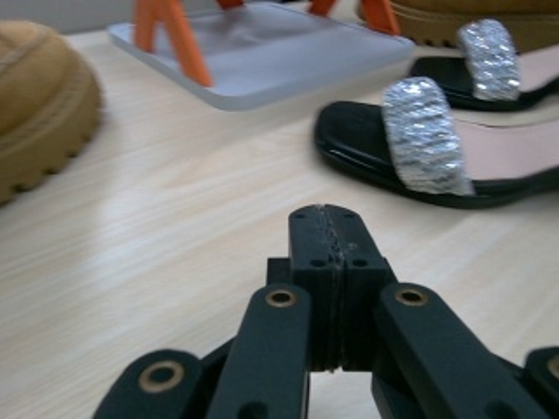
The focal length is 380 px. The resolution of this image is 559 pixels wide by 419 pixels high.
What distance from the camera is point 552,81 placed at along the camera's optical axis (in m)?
0.29

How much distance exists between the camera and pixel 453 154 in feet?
0.61

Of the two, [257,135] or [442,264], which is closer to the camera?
[442,264]

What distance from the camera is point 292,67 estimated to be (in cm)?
34.3

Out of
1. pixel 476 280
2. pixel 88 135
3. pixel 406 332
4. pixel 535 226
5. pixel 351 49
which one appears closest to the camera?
pixel 406 332

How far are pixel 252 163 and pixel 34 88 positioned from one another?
0.412 feet

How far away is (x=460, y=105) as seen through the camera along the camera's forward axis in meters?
0.30

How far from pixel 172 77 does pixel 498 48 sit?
27.3 centimetres

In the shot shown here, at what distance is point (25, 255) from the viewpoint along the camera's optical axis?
171 mm

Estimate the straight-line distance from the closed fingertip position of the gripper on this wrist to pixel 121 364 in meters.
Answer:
0.08

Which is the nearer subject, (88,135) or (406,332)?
(406,332)

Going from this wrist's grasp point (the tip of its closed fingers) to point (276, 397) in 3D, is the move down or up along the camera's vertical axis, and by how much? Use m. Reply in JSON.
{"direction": "down", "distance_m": 0.017}

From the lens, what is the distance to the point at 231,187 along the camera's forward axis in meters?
0.22

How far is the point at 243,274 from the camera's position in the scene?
167 mm

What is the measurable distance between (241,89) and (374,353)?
0.26 meters

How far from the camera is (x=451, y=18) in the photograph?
1.293 feet

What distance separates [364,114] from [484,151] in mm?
75

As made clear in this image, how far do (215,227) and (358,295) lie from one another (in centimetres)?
12.4

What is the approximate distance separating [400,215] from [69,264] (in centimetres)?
16.3

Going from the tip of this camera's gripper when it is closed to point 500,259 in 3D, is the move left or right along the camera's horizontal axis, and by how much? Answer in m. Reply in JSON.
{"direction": "right", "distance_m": 0.094}

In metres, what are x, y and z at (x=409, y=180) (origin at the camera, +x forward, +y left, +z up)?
(0.201, -0.070, 0.015)

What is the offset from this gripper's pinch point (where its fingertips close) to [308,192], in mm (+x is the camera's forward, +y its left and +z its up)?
(102, -3, 17)

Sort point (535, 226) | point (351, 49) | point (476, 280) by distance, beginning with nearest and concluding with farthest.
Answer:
point (476, 280)
point (535, 226)
point (351, 49)

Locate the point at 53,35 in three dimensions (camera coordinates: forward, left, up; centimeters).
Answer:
(23.4, 13.8, 10.6)

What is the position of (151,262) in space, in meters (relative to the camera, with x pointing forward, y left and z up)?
(0.171, 0.057, -0.024)

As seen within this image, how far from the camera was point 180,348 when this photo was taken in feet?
0.45

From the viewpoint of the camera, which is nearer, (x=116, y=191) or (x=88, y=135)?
(x=116, y=191)
